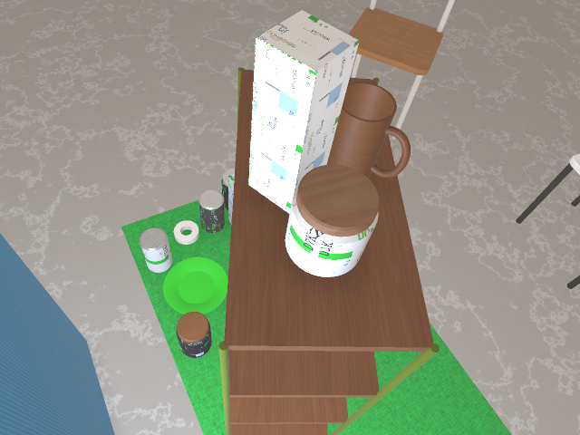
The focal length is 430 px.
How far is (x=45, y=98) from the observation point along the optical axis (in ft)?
7.663

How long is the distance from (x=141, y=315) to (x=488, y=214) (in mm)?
1714

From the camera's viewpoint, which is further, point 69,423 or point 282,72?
point 69,423

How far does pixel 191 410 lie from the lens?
5.036 ft

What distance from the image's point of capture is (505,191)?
2.309 meters

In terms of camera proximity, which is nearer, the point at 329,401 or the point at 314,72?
the point at 314,72

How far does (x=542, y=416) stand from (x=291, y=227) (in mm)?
1713

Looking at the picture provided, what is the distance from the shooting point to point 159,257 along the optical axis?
1.076m

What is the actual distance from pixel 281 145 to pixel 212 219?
2.462ft

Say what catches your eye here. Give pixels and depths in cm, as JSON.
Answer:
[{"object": "jar", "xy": [194, 334], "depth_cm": 94.3}, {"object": "box", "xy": [296, 101], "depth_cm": 39.4}]

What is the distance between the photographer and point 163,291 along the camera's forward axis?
3.593 feet

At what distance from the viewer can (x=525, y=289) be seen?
6.470 feet

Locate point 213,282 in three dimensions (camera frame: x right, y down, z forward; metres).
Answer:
(-0.201, 0.170, 1.137)

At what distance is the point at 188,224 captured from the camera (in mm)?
1213

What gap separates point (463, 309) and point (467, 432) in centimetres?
95.5

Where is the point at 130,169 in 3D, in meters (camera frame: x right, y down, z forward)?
(-0.782, -0.232, 2.119)

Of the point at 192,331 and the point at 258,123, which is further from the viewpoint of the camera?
the point at 192,331

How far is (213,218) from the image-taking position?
3.821ft
